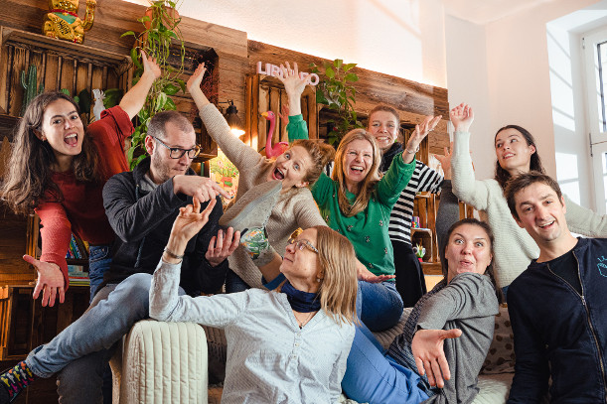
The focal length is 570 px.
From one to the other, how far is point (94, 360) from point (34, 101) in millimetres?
1175

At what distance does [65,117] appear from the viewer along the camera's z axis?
2.29m

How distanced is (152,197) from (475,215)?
14.9 feet

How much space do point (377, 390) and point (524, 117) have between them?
4.67 metres

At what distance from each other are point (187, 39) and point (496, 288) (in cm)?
286

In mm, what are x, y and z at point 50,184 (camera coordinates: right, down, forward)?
(-978, -69, 2199)

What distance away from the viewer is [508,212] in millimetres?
2723

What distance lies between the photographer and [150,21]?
3.79 meters

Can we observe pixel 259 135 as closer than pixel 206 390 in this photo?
No

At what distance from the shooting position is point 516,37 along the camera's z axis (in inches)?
237

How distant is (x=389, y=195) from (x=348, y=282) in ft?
2.80

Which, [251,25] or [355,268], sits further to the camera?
[251,25]

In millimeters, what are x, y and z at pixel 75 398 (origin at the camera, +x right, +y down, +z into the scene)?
(-698, 604, 1748)

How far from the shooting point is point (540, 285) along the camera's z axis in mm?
2053

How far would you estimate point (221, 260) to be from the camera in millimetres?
2029

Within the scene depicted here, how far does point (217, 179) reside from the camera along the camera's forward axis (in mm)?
4086

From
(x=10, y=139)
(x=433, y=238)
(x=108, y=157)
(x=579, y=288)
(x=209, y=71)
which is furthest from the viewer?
(x=433, y=238)

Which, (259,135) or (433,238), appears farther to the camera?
(433,238)

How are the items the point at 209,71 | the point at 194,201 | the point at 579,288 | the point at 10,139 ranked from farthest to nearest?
the point at 209,71 → the point at 10,139 → the point at 579,288 → the point at 194,201

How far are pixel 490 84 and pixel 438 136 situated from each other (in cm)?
105

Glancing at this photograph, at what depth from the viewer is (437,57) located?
598 cm

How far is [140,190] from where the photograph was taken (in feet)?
6.90

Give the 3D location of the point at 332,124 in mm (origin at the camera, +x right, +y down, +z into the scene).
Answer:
(251, -676, 4965)
